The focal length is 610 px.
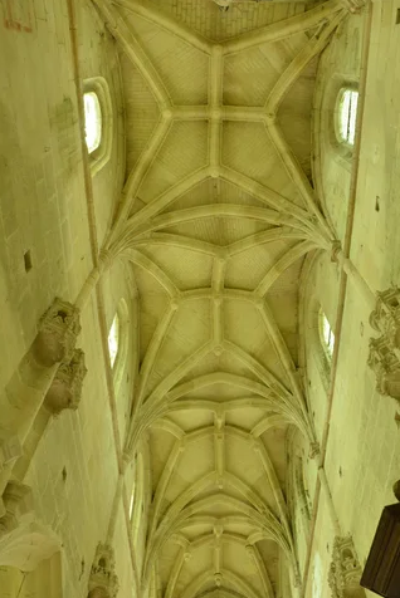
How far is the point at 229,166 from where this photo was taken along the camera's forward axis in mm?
14730

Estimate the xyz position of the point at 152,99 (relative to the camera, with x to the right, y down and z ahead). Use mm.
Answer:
(-1058, -4487, 14003)

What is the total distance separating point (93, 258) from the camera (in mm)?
11191

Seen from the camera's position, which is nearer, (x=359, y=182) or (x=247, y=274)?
(x=359, y=182)

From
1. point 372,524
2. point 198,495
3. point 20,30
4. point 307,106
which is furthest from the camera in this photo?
point 198,495

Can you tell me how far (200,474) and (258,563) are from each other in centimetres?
401

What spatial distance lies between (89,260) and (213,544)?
1324 centimetres

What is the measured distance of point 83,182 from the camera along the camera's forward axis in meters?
10.6

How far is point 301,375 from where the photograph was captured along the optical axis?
15.7m

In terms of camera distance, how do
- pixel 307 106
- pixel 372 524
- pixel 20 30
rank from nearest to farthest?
pixel 20 30 < pixel 372 524 < pixel 307 106

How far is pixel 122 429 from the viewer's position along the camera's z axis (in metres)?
13.7

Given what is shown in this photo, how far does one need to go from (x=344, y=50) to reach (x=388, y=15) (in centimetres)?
298

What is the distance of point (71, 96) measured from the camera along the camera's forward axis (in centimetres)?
980

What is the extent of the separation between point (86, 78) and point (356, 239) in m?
5.67

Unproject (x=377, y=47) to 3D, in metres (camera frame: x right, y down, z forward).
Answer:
(2.73, -3.87, 9.45)

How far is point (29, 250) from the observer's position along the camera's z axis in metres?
7.85

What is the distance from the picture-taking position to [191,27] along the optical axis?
43.0 ft

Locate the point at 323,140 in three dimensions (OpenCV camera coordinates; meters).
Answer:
(2.73, -3.50, 13.53)

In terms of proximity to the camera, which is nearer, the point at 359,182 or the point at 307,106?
the point at 359,182

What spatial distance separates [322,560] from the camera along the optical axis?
1258cm

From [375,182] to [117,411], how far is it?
23.8 feet

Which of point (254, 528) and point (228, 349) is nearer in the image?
point (228, 349)

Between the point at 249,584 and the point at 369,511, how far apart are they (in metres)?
12.6
